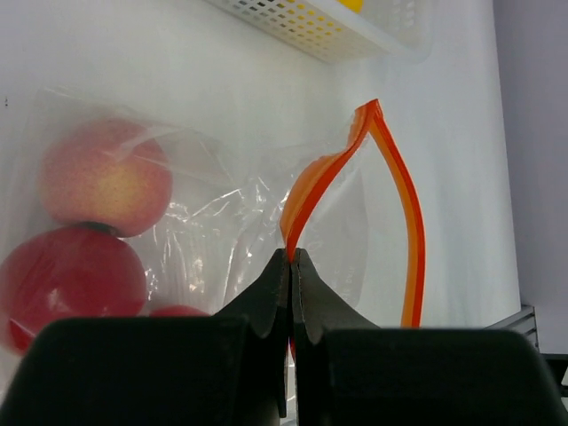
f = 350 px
Prompt: What's the z-distance of the red fruit at (71, 279) from the camera?
Response: About 187 millimetres.

Prompt: Compute the depth of the spot at pixel (391, 103) in camera coordinates.
Response: About 451 millimetres.

Prompt: distance camera the spot at pixel (185, 102)
Response: About 287 millimetres.

Prompt: Report the depth value at the spot at pixel (479, 188).
Response: About 579 millimetres.

Prompt: What's the z-distance of the spot at pixel (359, 67) from the camera?
Response: About 419 millimetres.

